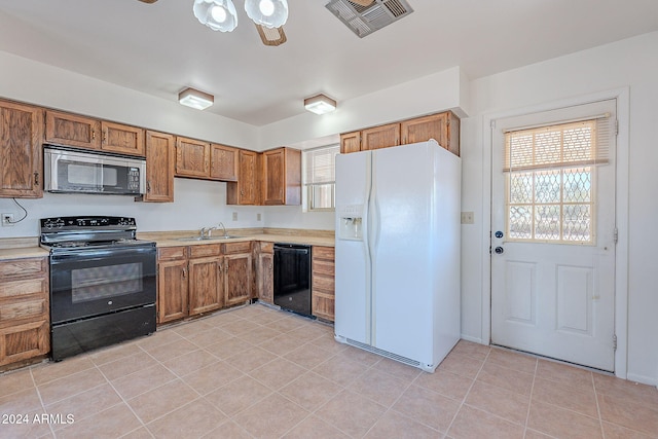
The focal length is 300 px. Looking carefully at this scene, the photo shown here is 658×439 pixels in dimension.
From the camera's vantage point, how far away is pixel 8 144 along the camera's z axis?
2.54m

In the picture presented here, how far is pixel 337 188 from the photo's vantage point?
9.58 ft

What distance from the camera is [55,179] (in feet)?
8.99

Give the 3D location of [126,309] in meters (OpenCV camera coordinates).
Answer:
(-1.91, 0.85, 2.88)

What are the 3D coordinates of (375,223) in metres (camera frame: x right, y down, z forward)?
(0.40, 0.04, 2.62)

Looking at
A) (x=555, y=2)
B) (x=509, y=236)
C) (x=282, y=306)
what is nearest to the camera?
(x=555, y=2)

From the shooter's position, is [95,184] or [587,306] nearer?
[587,306]

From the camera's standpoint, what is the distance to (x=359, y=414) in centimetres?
186

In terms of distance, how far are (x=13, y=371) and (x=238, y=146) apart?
310 cm

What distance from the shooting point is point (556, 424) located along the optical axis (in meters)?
1.78

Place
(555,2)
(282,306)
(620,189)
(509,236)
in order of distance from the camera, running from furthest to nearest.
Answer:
(282,306) > (509,236) > (620,189) > (555,2)

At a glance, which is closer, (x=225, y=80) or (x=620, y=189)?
(x=620, y=189)

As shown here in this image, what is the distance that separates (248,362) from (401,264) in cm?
149

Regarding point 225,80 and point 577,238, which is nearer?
point 577,238

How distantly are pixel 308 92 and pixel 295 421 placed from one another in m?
2.90

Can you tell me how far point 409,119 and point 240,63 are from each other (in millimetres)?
1626

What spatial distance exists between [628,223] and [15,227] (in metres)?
5.12

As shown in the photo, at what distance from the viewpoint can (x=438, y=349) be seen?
2436mm

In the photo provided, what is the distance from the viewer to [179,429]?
5.67 ft

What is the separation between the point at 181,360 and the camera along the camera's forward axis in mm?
2523

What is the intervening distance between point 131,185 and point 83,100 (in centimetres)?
86

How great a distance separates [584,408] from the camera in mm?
1917

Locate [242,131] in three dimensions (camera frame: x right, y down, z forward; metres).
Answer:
(-1.22, -1.24, 4.27)
